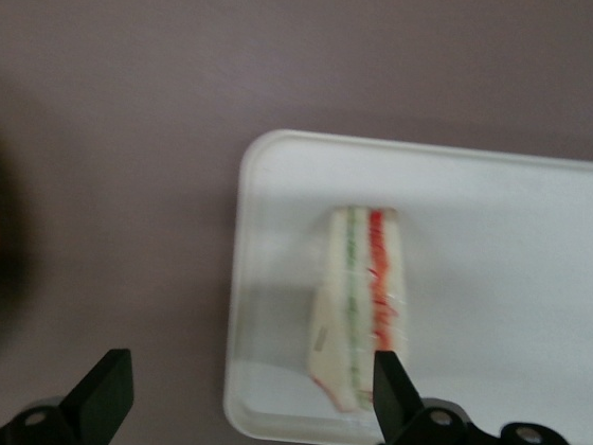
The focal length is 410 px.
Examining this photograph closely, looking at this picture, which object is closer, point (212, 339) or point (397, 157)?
point (397, 157)

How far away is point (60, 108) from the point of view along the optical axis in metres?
0.31

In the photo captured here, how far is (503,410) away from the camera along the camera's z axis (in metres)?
0.36

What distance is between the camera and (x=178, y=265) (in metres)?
0.34

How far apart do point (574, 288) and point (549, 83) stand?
166mm

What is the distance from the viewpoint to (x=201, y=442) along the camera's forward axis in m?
0.37

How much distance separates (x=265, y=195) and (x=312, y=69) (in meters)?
0.10

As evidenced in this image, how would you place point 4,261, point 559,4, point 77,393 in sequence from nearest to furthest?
point 77,393 < point 559,4 < point 4,261

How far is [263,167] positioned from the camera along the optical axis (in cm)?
31.8

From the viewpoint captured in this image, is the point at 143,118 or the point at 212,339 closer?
the point at 143,118

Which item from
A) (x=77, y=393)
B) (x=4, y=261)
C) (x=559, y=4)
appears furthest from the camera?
(x=4, y=261)

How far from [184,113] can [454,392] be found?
32.5 centimetres

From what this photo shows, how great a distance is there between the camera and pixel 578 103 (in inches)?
12.23

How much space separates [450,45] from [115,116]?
256 mm

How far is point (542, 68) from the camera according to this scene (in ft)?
1.00

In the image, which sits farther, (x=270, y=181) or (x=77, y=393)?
(x=270, y=181)

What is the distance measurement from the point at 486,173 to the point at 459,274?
0.275 feet

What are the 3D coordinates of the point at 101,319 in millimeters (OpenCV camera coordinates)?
(-168, 83, 346)

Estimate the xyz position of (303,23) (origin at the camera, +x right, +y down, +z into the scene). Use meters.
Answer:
(0.005, -0.145, 0.299)

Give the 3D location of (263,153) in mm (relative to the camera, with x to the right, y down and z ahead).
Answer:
(-26, -53, 315)

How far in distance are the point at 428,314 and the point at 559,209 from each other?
132mm

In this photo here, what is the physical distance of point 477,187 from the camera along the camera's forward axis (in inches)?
12.69

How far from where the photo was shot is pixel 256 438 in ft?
1.18
